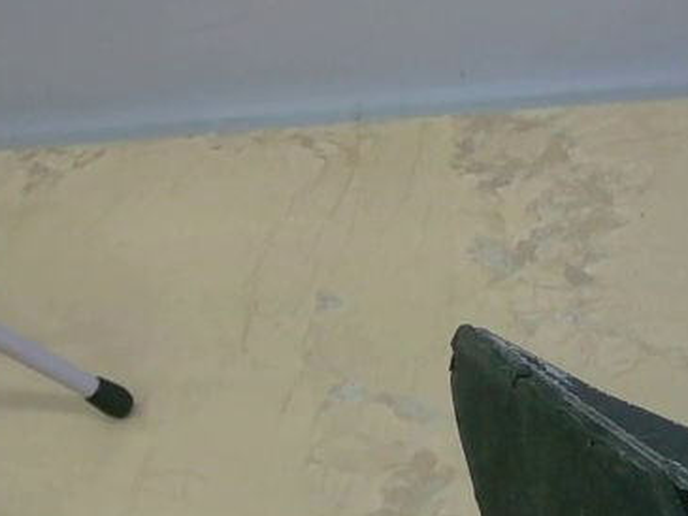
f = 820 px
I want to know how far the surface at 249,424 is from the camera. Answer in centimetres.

Looks like 48.1 cm.

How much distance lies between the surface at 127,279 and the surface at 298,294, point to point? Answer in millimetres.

Approximately 125 mm.

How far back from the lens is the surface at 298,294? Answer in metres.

It's 0.542 m away.

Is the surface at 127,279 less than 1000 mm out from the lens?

yes

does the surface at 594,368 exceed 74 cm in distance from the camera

no

